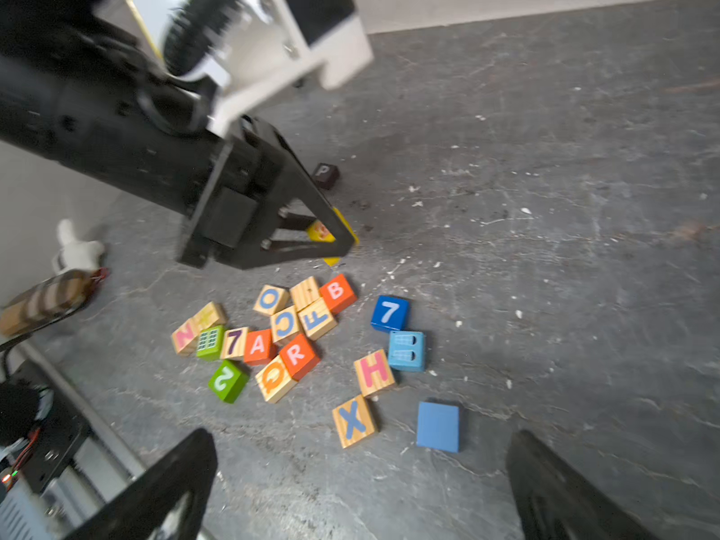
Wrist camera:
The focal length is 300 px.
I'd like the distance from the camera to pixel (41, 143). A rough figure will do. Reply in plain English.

12 cm or so.

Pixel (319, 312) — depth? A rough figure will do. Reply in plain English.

The camera is 31 cm from pixel (319, 312).

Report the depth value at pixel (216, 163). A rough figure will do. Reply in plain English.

Its depth is about 13 cm.

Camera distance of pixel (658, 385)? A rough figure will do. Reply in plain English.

About 21 cm.

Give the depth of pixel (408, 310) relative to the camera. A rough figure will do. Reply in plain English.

About 29 cm.

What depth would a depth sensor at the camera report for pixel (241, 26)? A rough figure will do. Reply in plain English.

13 cm, roughly.

